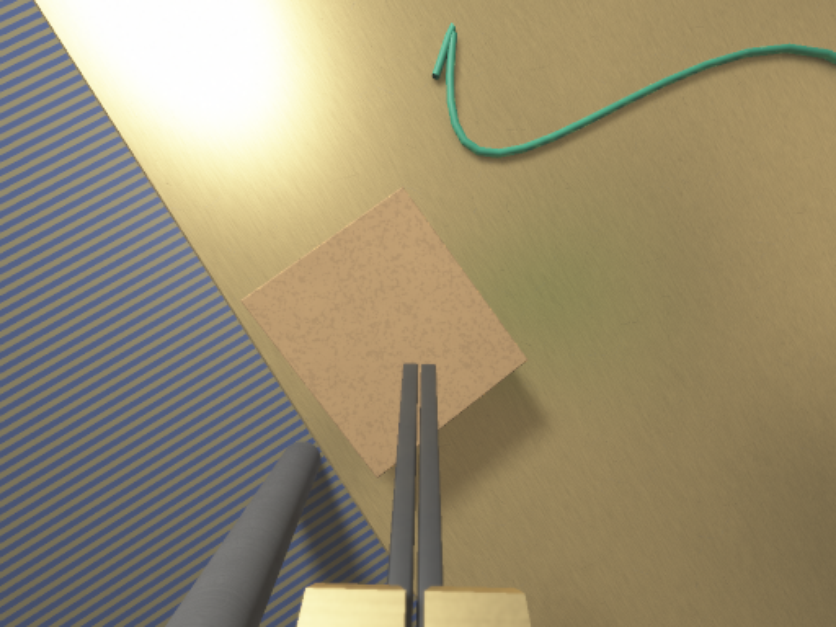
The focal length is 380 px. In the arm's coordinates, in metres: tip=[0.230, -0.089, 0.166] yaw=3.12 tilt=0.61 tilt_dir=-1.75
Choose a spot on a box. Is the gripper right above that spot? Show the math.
Box: pixel (384, 324)
Where the gripper would land, going straight down: (397, 352)
Offset right in the image ≈ -0.008 m
Offset up in the image ≈ 0.016 m
Image right, in the arm's axes = (cos(yaw), sin(yaw)) = (cos(3.12), sin(3.12)) = (-1.000, 0.022)
Image up, in the arm's axes = (-sin(yaw), cos(yaw)) = (-0.022, -1.000)
Move = offset right × image right + offset up × image up = -0.008 × (-1.000, 0.022) + 0.016 × (-0.022, -1.000) = (0.008, -0.016) m
Target = tip + move = (0.230, -0.089) + (0.008, -0.016) = (0.238, -0.105) m
Length of the move = √(0.008² + (-0.016)²) = 0.018 m
Lined up (within 0.02 m)? 0.018 < 0.02, so yes
